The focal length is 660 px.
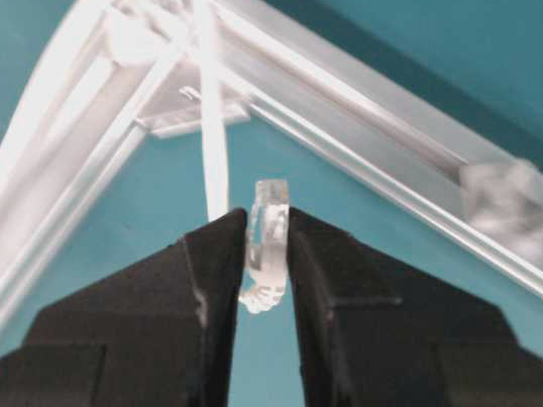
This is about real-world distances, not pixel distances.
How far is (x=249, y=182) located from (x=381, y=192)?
5.0cm

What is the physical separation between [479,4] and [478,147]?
0.072m

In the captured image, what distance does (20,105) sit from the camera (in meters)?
0.260

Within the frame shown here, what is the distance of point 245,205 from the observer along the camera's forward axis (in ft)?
0.820

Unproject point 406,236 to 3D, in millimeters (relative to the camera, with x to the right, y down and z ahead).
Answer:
(50, 12, 246)

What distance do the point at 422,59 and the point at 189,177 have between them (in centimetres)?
10.1

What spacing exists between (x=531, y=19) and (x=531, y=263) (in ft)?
0.333

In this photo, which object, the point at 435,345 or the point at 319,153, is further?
the point at 319,153

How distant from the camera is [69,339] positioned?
7.7 centimetres

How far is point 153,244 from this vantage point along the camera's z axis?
250 mm

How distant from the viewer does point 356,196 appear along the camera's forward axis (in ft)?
0.818

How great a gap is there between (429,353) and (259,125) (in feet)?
0.609

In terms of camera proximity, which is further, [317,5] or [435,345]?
[317,5]

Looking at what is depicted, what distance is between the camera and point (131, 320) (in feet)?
0.267

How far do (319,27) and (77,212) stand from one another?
118 mm

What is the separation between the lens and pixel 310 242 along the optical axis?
120 millimetres

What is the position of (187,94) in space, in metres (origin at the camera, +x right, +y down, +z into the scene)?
(-0.030, -0.039, 0.234)

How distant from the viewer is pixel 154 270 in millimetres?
98

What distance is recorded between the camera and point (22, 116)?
22.3cm

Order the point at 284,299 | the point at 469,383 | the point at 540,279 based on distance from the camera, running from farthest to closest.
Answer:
the point at 284,299 > the point at 540,279 > the point at 469,383

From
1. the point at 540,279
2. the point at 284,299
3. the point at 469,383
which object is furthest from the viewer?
the point at 284,299

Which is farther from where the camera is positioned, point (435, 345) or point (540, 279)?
point (540, 279)

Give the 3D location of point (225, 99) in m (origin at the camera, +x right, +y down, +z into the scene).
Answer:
(-0.017, -0.038, 0.237)
